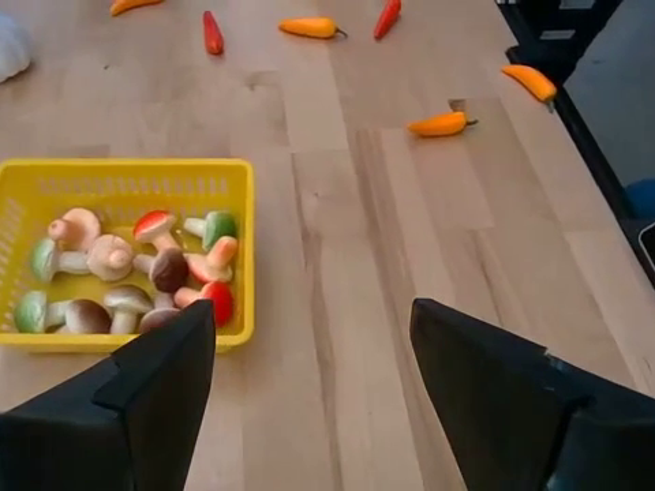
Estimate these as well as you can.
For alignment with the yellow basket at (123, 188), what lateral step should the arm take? left: 10 cm
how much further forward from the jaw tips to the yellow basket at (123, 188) 17 cm
